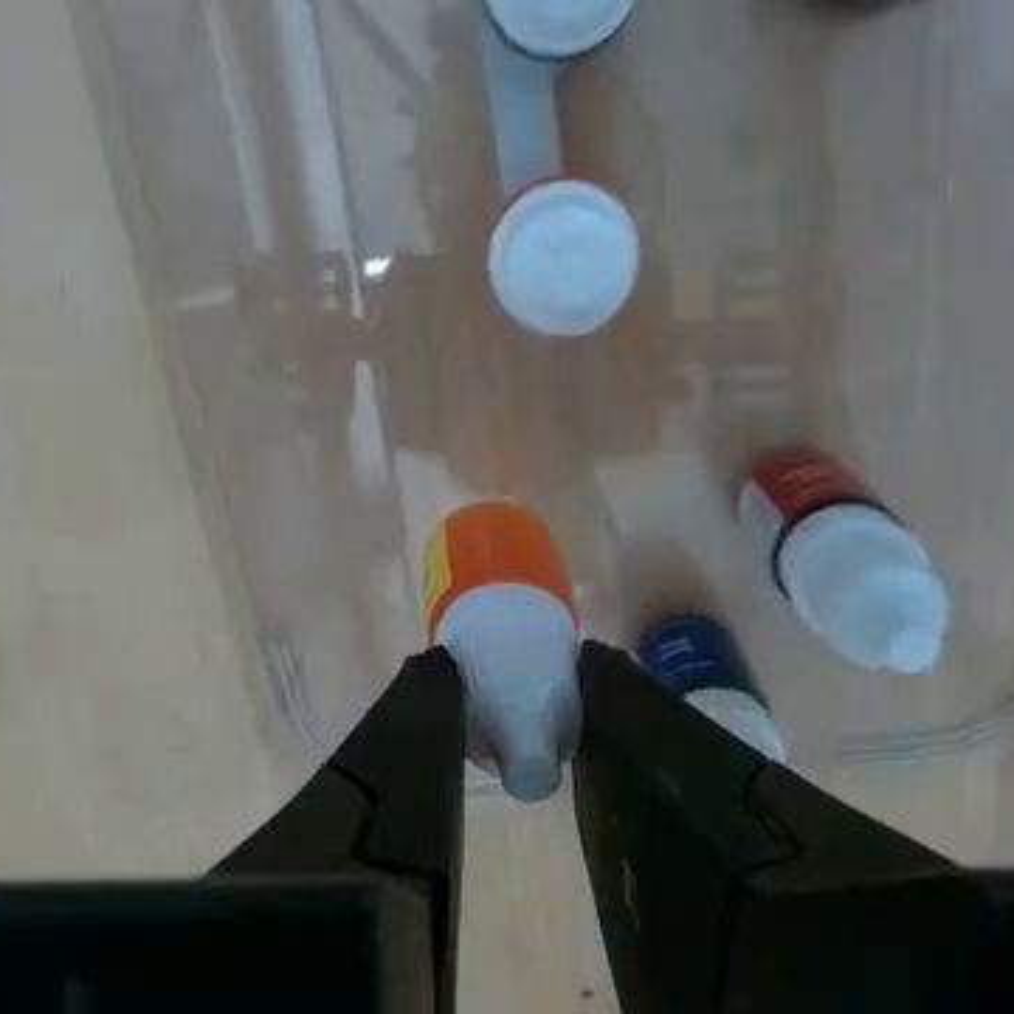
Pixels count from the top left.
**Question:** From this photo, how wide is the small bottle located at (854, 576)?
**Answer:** Approximately 1.8 centimetres.

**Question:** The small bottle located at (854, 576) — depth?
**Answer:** Approximately 11.8 centimetres.

